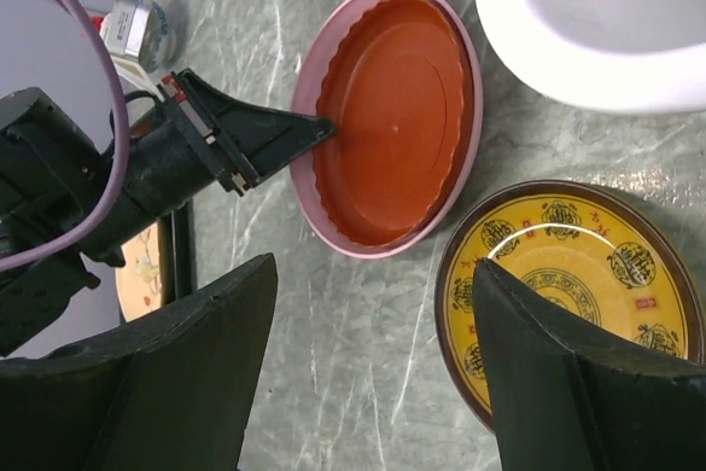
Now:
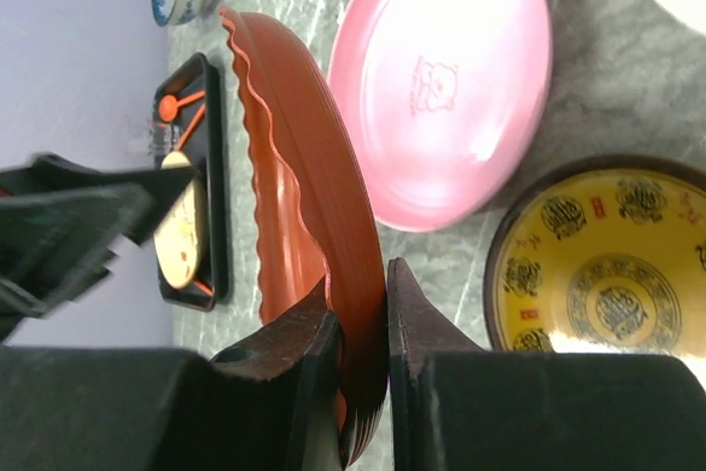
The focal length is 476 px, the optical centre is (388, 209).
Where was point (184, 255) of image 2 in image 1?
[147, 300]
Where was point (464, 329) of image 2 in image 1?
[421, 348]
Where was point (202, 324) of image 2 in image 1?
hidden
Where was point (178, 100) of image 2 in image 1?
hidden
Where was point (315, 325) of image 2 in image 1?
on the gripper
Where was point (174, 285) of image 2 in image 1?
hidden
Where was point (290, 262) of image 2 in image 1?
hidden
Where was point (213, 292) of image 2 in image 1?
hidden
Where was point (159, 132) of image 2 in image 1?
hidden
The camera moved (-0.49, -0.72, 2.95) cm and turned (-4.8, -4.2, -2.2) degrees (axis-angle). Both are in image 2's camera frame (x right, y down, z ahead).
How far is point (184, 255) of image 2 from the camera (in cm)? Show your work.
Match in image 1: (147, 300)
Lens distortion: small
Corrected for the turn = (147, 300) rotated by (4.8, 4.2, 2.2) degrees = (189, 249)
Shift in y = 249 − 255 = -6 px, too small to triangulate
Depth by eye ≈ 69.3 cm
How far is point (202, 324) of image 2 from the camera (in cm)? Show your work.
Match in image 1: hidden, so can't triangulate
Depth by eye ≈ 69.0 cm
